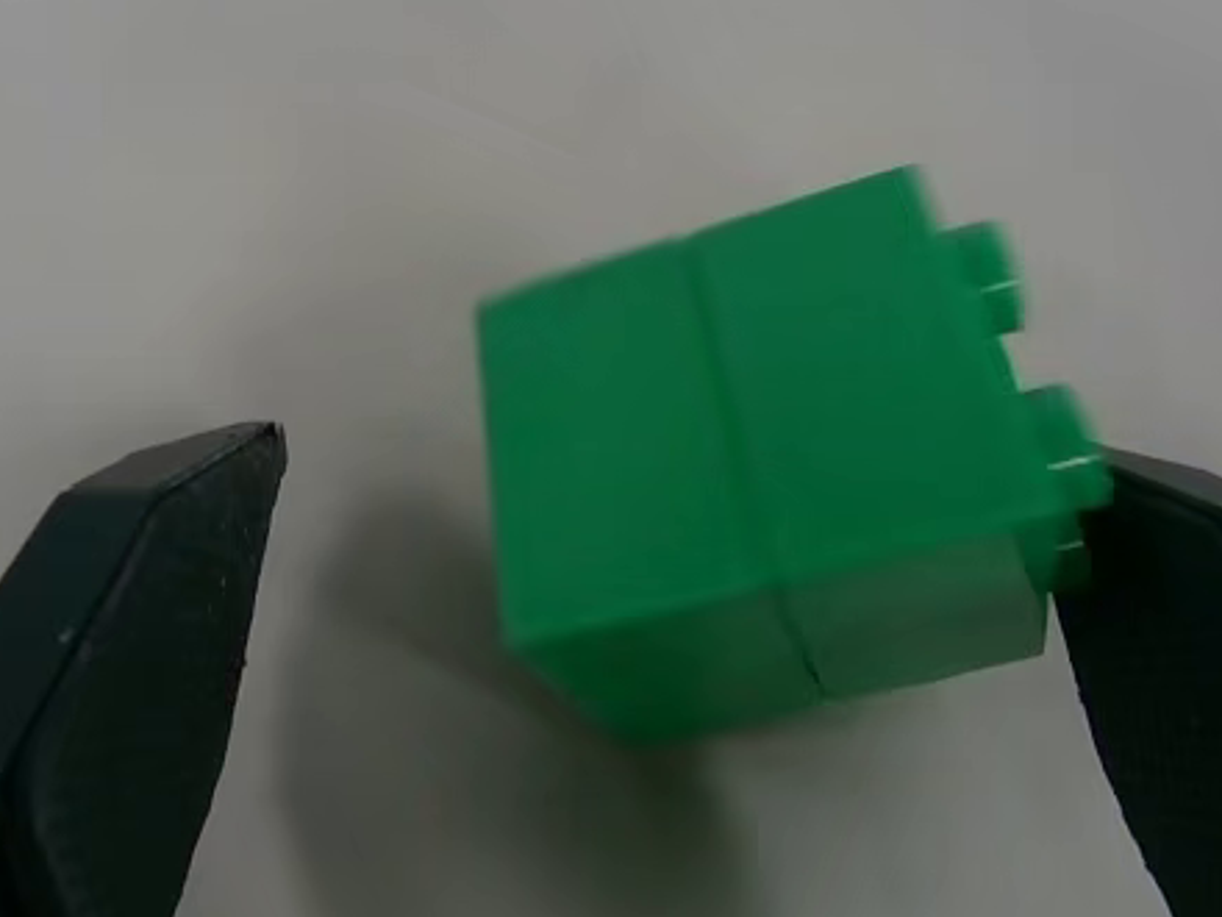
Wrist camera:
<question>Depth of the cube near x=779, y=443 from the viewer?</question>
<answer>approximately 3.2 in</answer>
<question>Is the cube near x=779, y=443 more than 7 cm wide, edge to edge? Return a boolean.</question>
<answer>false</answer>
